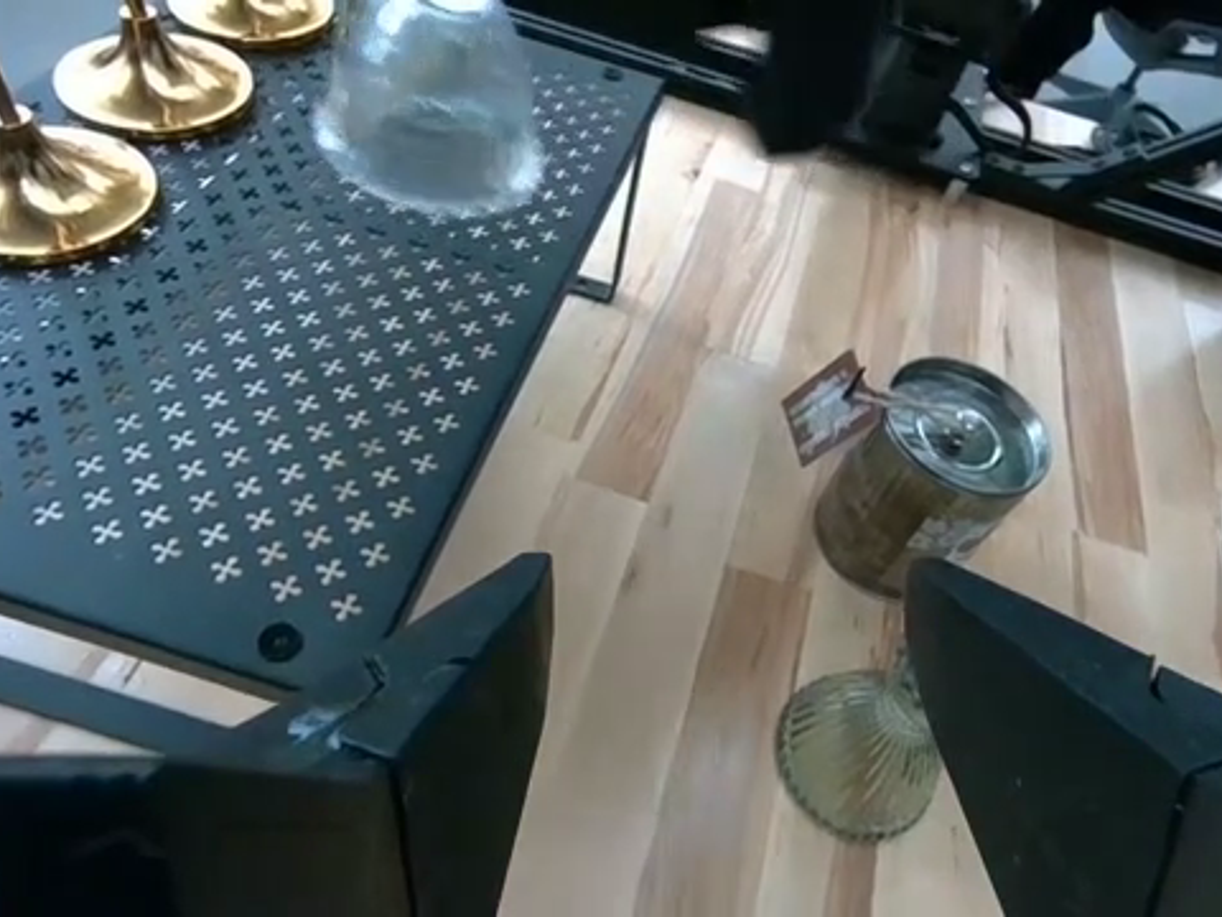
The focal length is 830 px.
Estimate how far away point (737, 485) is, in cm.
42.8
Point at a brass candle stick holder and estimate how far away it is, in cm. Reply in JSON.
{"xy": [154, 85], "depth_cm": 29.9}
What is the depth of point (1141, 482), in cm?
48.6
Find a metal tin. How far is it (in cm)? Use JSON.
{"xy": [945, 467], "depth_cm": 33.9}
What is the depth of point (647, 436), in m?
0.437
